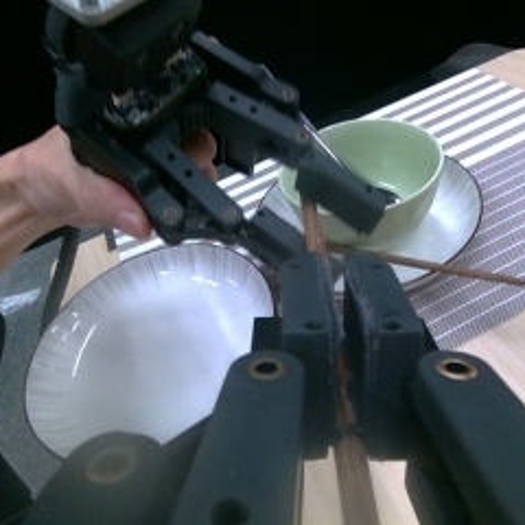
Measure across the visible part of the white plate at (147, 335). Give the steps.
Physical size: about 17.9 cm
Opposite edges: (32, 424), (262, 276)
Apparent size = sqrt((262 - 32)^2 + (424 - 276)^2) = 274 px
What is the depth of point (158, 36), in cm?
18.4
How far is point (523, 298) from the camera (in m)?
0.324
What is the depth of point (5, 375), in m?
1.317
